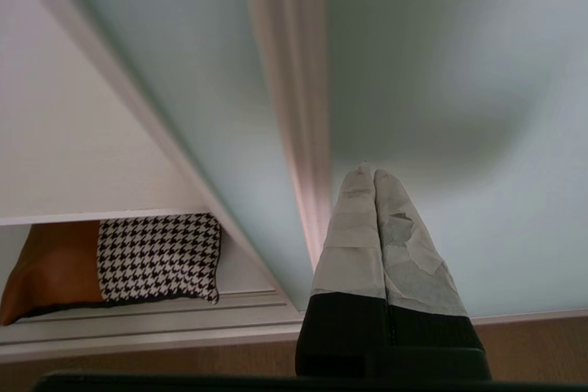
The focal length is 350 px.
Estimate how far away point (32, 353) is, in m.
0.73
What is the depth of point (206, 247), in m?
0.72
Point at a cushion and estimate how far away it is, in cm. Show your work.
Location: (124, 261)
Opposite edges: (8, 275), (220, 254)
Span in the image = sqrt((220 - 8)^2 + (275 - 254)^2) = 213 px
True span ≈ 39.9 cm
Distance = focal length * true span / span in the image = 350 * 39.9 / 213 = 65.6 cm
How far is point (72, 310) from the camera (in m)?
0.76
